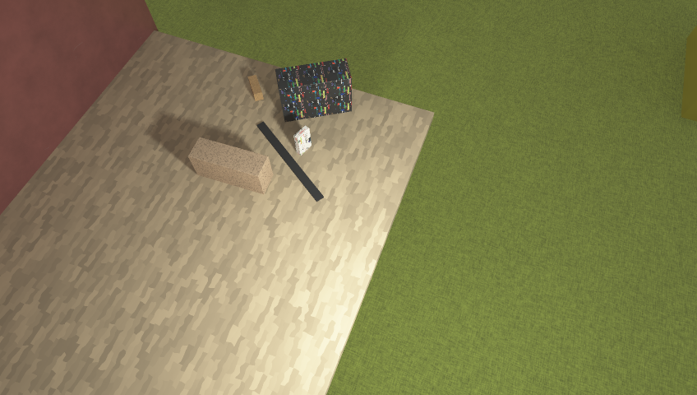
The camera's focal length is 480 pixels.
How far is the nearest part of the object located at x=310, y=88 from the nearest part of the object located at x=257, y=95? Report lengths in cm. 4 cm
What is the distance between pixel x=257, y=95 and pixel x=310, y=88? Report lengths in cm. 16 cm
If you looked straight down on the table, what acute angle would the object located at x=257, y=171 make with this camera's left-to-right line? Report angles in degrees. 18 degrees
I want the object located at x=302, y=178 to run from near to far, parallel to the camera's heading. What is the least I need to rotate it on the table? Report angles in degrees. 35 degrees
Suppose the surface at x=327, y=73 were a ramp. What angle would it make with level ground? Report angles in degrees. 0 degrees
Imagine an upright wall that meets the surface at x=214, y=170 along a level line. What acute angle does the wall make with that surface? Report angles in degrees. 0 degrees
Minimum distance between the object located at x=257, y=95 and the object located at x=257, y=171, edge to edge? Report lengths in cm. 17 cm
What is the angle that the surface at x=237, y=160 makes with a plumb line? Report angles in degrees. 90 degrees
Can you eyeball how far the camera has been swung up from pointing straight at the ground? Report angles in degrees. 29 degrees
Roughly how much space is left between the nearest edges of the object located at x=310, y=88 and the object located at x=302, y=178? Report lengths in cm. 4 cm
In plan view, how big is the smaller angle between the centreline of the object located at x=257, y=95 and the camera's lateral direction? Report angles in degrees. 71 degrees
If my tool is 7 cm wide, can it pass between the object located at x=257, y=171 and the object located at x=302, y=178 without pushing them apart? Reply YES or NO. NO
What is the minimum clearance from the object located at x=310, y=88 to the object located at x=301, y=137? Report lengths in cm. 7 cm
